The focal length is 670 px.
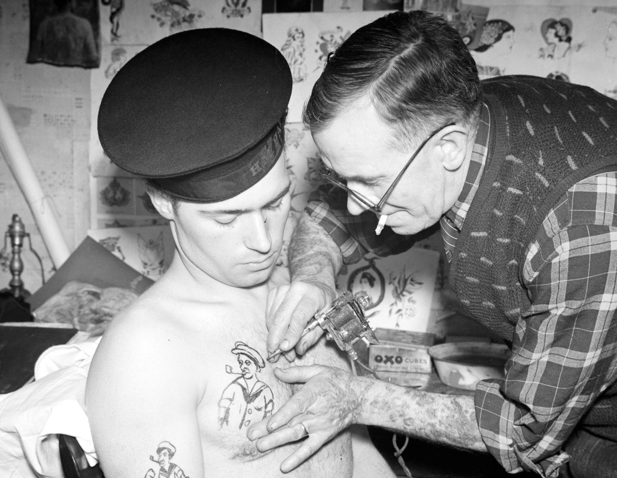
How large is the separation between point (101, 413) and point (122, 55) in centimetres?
158

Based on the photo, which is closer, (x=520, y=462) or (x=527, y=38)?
(x=520, y=462)

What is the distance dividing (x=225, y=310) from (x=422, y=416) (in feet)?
1.53

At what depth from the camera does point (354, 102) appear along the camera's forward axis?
127 centimetres

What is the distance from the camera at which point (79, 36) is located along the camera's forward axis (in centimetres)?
235

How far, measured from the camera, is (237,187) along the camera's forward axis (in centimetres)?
125

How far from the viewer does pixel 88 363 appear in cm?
146

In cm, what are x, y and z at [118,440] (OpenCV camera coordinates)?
(-32, 34, 112)

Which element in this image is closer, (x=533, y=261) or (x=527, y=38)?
(x=533, y=261)

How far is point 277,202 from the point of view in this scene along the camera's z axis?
1.36 metres

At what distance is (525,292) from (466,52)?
489 mm

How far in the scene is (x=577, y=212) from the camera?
3.92 ft

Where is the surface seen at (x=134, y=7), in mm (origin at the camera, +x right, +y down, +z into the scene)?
(-611, -812, 2325)

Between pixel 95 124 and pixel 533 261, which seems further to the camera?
pixel 95 124

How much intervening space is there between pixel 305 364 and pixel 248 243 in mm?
329

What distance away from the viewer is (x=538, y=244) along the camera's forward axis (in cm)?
124

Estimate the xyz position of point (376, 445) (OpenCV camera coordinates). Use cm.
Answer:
(20, 63, 204)

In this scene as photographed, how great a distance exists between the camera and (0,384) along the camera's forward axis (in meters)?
1.71

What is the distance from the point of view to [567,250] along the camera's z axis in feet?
3.90

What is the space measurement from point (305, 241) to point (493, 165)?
24.4 inches

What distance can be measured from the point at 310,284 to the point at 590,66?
1.32m
